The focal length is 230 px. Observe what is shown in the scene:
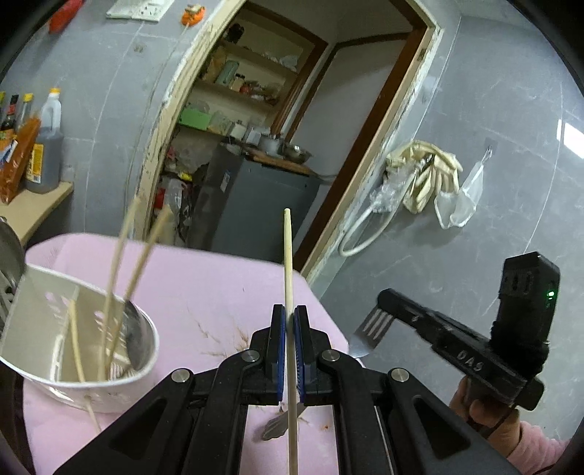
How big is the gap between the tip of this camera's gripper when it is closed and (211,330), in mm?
206

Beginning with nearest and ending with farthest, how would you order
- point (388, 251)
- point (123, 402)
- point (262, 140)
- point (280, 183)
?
point (123, 402) → point (388, 251) → point (280, 183) → point (262, 140)

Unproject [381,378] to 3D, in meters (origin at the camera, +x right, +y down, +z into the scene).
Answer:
(0.034, 0.045, 0.068)

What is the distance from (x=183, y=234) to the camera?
1.581 metres

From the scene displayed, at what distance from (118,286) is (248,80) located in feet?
6.242

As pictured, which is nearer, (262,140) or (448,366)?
(448,366)

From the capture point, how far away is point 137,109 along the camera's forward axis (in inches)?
14.52

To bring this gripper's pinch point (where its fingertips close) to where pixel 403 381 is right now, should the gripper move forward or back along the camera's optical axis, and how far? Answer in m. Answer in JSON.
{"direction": "back", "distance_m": 0.071}

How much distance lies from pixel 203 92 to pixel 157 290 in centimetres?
179.0

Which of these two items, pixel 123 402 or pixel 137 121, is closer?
pixel 123 402

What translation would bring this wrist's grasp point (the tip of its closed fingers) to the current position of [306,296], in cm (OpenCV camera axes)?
(3.8, 5.2, 32.9)

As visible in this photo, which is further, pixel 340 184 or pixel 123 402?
pixel 340 184

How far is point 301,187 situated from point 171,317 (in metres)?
1.032

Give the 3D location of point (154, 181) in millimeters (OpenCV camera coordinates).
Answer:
(-381, -210, 537)

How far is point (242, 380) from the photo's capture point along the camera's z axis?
0.066 meters

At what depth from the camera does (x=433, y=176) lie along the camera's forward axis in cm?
61.7

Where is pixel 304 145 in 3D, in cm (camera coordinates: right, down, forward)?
(11.3, -76.8, 146.1)

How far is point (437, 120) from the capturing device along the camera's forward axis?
0.644 m

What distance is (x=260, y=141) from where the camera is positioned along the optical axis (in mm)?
1259

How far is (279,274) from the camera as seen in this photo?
476 millimetres

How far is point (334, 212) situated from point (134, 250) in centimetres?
76.6

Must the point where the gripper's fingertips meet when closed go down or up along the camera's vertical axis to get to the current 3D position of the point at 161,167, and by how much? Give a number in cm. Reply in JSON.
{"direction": "up", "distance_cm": 28.5}

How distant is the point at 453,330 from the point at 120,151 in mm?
683

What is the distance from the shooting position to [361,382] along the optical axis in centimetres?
6.2

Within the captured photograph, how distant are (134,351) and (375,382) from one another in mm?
123

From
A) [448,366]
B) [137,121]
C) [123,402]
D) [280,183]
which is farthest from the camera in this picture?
[280,183]

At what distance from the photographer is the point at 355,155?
833mm
